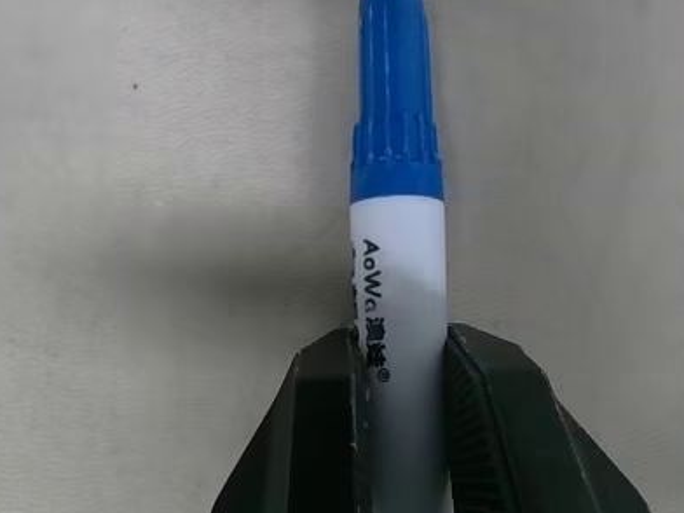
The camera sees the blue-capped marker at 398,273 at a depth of ninety-four millimetres.
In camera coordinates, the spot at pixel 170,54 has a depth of one hundred six millimetres.
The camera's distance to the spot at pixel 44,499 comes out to ninety-eight millimetres.
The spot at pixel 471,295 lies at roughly one hundred two millimetres from the camera.
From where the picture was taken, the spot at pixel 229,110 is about one hundred five millimetres away.
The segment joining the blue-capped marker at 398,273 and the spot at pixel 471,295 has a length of fourteen millimetres.
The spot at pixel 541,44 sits one hundred seven millimetres from the camera.
